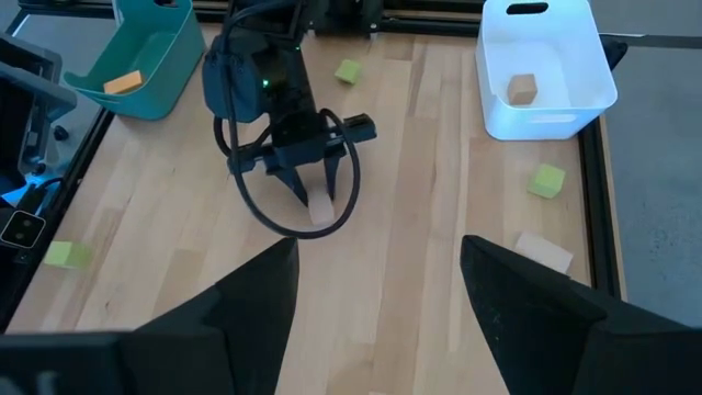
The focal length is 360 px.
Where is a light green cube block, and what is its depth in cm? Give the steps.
Position in the image: (546, 181)
Endpoints: (542, 195), (552, 166)
Apparent span = sqrt((552 - 542)^2 + (195 - 166)^2) = 31 px
Actual span ≈ 3.8 cm
Distance = focal length * actual span / apparent span = 360 * 3.8 / 31 = 44.1 cm
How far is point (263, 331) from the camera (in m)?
0.072
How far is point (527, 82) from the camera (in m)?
0.494
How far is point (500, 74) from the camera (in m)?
0.540
